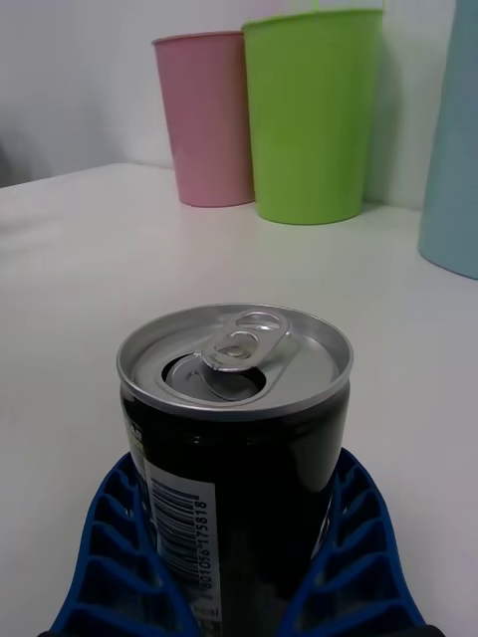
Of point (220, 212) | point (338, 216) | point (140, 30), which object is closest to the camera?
point (338, 216)

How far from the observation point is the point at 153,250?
0.468 meters

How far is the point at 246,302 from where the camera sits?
344 mm

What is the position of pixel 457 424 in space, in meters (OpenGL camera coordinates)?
(0.121, -0.056, -0.212)

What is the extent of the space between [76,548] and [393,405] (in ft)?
0.588

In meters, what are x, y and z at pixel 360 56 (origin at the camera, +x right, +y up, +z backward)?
(0.134, 0.282, -0.411)

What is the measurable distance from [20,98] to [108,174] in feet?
2.102

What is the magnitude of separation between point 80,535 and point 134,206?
0.558 metres

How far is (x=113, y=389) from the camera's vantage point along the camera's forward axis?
257 millimetres

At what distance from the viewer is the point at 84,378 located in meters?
0.268

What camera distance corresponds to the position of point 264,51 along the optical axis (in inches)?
16.38

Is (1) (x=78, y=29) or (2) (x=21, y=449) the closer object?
(2) (x=21, y=449)

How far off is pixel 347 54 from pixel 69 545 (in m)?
0.481

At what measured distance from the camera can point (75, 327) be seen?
327 mm

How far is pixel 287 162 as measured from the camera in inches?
18.37

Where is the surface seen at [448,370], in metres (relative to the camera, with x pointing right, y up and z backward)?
(0.137, -0.032, -0.249)

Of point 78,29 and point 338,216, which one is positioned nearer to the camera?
point 338,216

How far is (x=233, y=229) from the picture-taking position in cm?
51.2

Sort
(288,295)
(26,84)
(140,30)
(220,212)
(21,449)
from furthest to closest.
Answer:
(26,84) → (140,30) → (220,212) → (288,295) → (21,449)

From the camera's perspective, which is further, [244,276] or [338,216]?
[338,216]

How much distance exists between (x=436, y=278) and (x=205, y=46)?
39.1 centimetres

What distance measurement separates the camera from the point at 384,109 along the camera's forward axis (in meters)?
0.499

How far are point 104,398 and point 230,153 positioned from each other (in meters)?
0.420
